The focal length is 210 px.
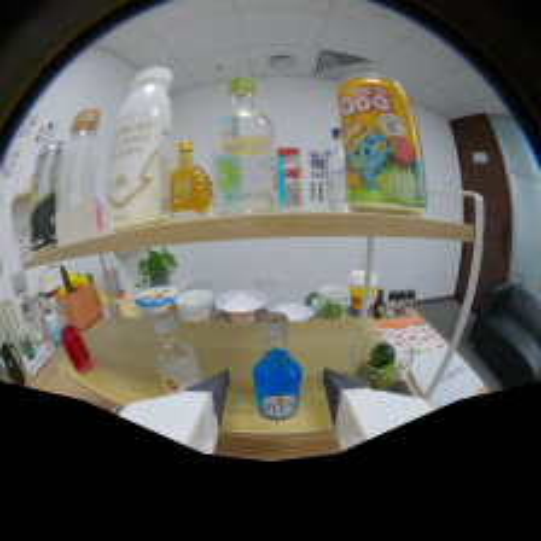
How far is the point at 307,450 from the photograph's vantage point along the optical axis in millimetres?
231

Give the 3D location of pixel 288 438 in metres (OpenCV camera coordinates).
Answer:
(0.029, 0.268, 0.260)

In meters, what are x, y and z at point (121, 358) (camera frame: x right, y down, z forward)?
(-0.208, 0.122, 0.222)

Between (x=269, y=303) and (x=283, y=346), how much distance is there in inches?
78.84

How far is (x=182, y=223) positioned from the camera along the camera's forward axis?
9.3 cm

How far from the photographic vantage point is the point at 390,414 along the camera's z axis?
0.198ft

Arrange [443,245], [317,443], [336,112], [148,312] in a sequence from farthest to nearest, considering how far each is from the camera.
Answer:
[443,245] > [336,112] > [148,312] > [317,443]

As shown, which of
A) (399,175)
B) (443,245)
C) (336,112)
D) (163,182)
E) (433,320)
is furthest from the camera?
(443,245)

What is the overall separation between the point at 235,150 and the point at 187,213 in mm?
146

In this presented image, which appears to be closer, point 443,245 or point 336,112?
point 336,112

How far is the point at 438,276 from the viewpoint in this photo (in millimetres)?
2004

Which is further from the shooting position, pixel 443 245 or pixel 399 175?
pixel 443 245

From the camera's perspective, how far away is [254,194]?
0.104m

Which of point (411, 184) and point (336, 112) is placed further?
point (336, 112)

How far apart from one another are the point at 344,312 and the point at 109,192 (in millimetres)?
614

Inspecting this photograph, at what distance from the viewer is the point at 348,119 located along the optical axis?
3.72 inches

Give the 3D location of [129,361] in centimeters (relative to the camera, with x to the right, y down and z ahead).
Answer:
(-19.3, 12.2, 22.1)

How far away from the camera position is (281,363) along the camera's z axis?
147 mm

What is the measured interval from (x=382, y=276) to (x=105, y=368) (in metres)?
2.314

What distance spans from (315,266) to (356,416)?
6.509 ft

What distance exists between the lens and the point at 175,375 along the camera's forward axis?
0.479 feet

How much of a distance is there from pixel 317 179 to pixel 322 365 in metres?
1.849

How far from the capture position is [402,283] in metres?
2.042
